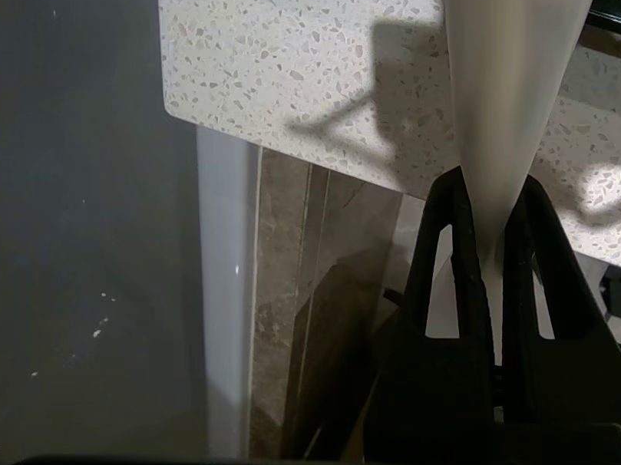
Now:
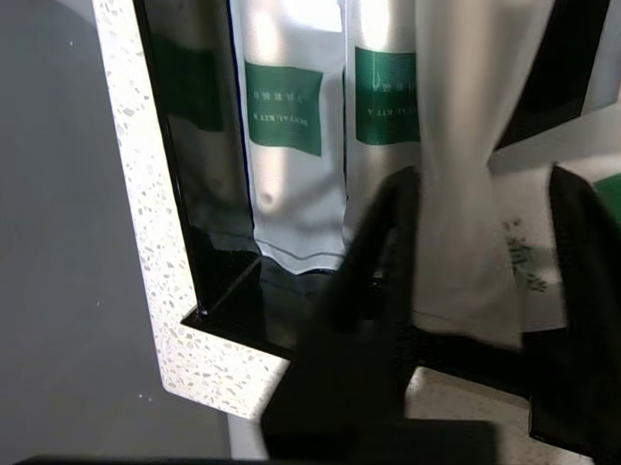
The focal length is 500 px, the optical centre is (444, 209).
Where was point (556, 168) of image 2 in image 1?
out of view
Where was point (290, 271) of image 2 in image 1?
out of view
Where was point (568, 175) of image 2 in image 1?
out of view
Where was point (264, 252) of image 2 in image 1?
out of view
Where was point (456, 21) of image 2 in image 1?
out of view
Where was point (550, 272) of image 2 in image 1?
out of view
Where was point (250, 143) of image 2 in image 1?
out of view
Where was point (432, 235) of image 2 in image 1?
out of view
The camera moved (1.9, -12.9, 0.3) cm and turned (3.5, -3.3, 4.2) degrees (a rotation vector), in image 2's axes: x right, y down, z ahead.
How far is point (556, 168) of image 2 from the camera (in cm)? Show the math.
In image 1: out of view, so can't triangulate
Depth by eye ≈ 13.5 cm
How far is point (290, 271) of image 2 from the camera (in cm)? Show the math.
In image 1: out of view, so can't triangulate
Depth by eye ≈ 20.2 cm
